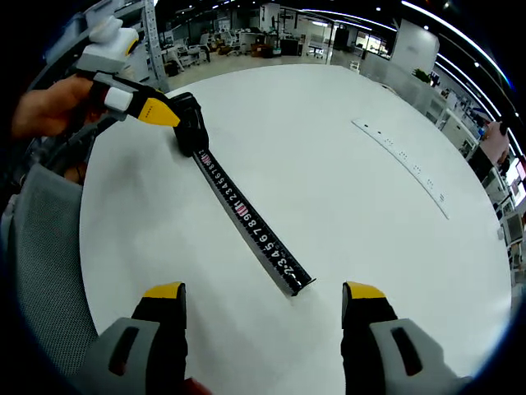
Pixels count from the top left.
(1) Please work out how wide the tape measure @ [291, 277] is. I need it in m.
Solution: 0.026 metres
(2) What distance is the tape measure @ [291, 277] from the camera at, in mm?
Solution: 148 millimetres
